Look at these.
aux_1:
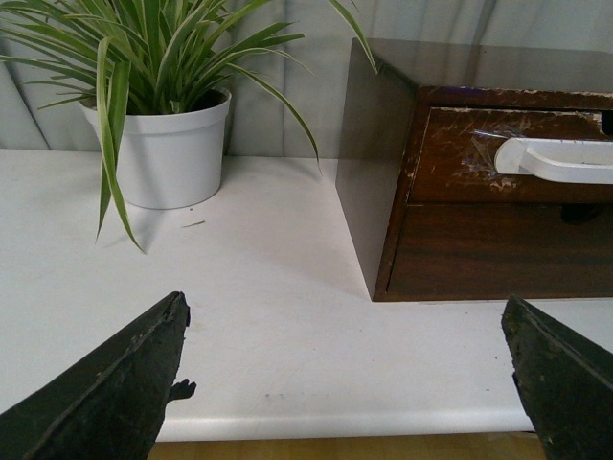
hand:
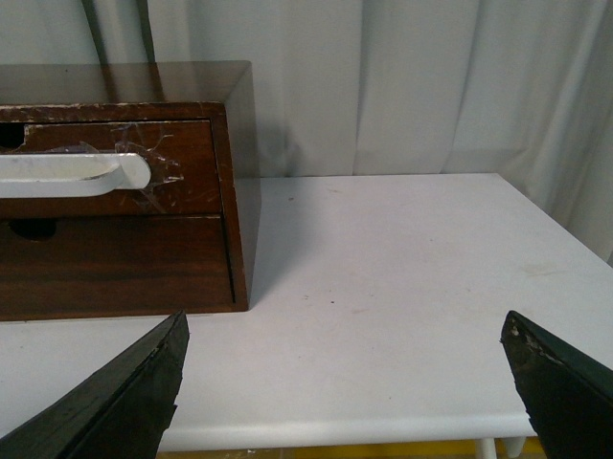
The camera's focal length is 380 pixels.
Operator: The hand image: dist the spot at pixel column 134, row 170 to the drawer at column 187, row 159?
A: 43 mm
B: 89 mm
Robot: A
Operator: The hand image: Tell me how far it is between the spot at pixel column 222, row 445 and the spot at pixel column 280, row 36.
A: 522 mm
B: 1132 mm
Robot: A
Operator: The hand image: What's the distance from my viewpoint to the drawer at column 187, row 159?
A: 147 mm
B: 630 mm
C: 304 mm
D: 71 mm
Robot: C
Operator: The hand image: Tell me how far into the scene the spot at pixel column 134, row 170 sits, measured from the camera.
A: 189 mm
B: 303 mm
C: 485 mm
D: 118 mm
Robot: B
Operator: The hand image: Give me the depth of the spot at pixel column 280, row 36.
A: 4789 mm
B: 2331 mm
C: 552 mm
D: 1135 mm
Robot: C
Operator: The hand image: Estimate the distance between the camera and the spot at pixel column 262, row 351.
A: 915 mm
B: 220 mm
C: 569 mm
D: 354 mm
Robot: D
